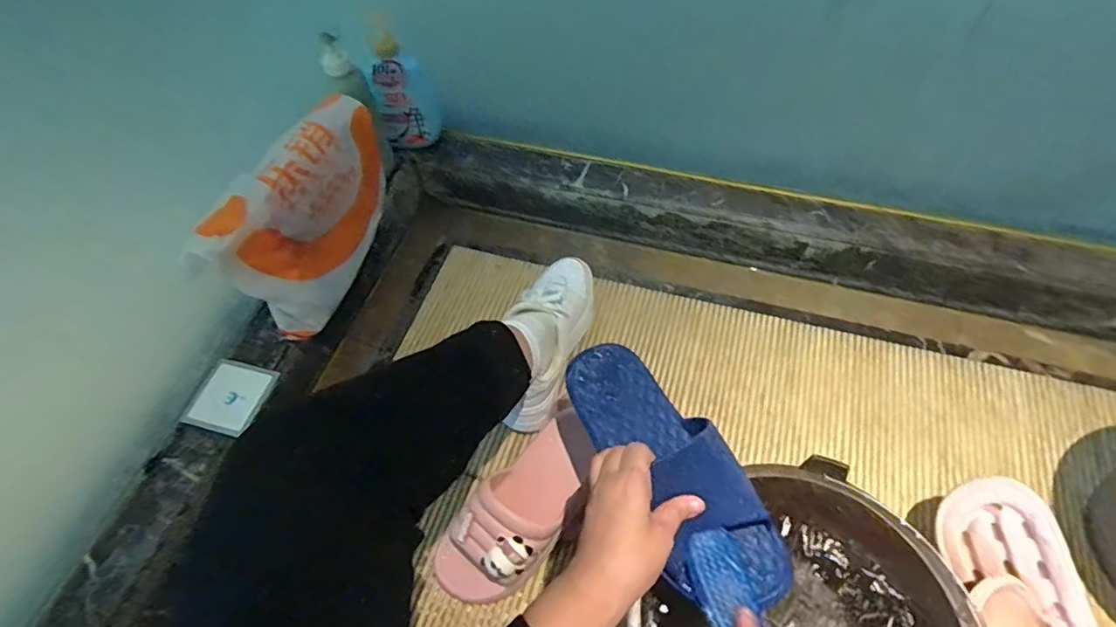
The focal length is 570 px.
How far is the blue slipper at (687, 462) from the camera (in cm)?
51.6
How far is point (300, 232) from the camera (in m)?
0.680
